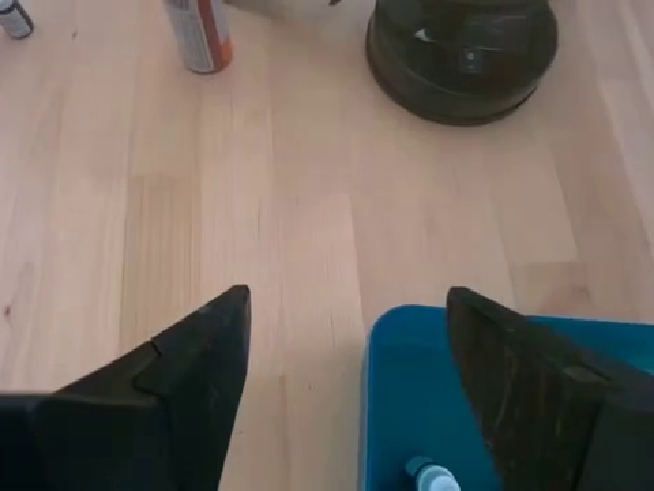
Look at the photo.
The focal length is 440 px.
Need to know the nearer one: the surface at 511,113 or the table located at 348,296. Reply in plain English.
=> Pretty sure it's the table located at 348,296.
